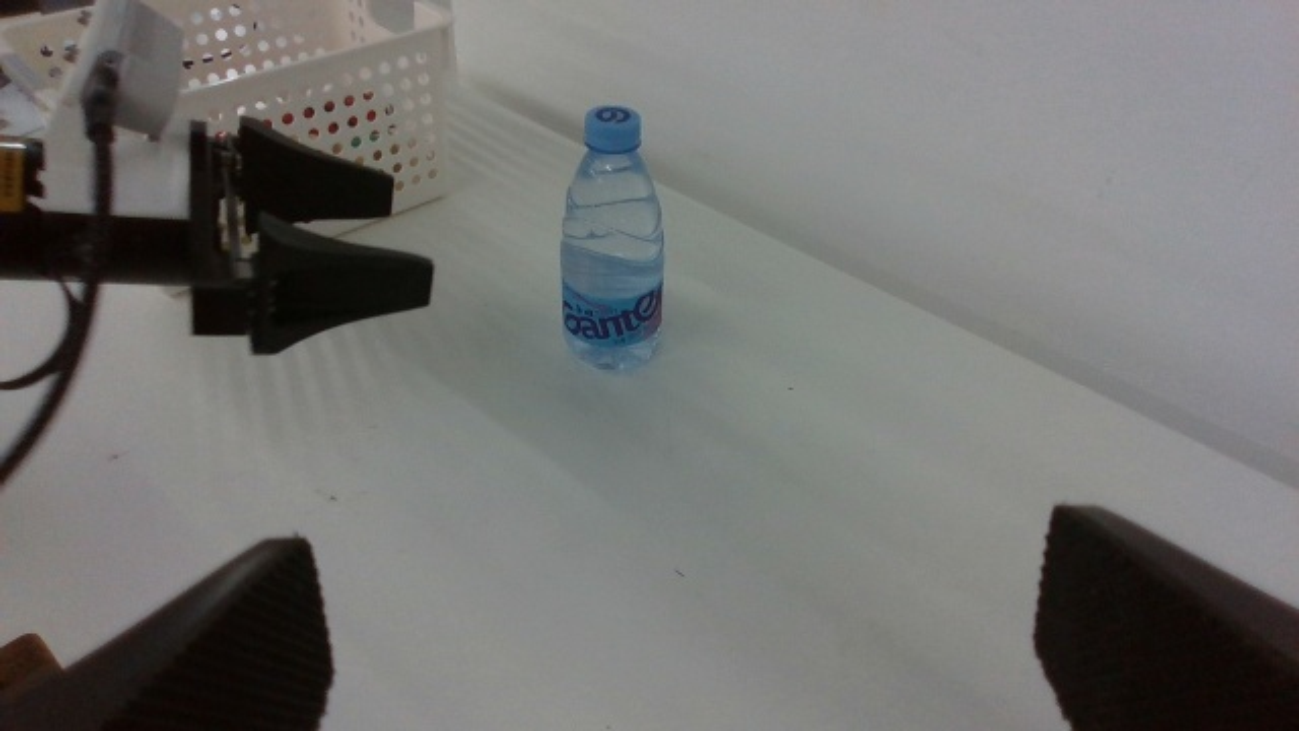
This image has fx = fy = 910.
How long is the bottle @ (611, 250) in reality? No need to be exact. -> 168 mm
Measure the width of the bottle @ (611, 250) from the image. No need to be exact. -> 60 mm
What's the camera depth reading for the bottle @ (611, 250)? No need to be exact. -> 547 mm
